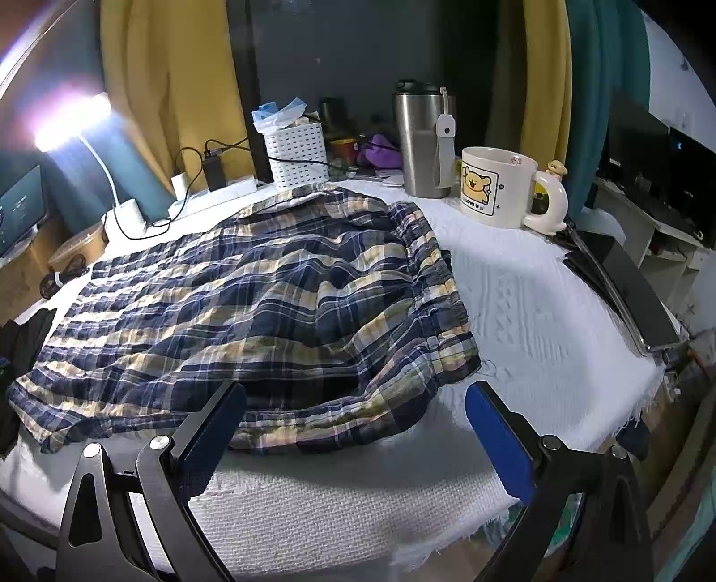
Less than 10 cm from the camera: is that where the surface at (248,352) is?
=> no
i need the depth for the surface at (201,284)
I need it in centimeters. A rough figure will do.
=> I'd estimate 22 cm.
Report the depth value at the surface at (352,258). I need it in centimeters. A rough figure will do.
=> I'd say 20 cm.
